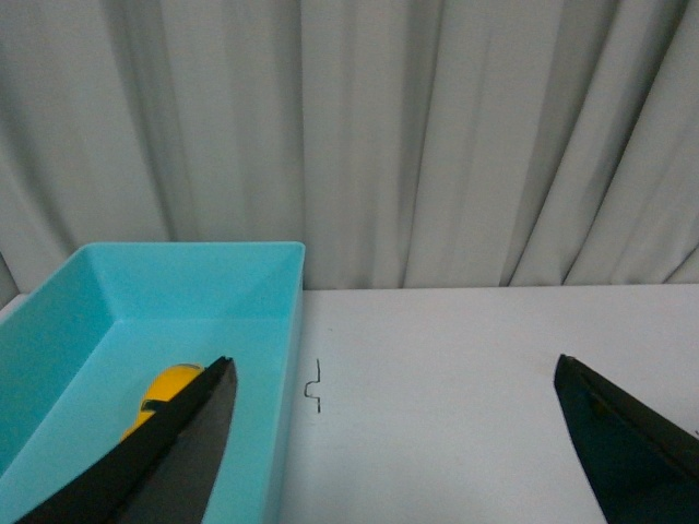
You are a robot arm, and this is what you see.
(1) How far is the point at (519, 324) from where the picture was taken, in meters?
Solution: 0.514 m.
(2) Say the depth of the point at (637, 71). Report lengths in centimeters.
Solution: 43.0 cm.
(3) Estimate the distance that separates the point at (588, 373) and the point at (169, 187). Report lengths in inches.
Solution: 18.3 in.
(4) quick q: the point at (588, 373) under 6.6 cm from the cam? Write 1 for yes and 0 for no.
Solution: 0
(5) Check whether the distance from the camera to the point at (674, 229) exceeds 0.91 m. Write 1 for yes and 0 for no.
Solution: 0
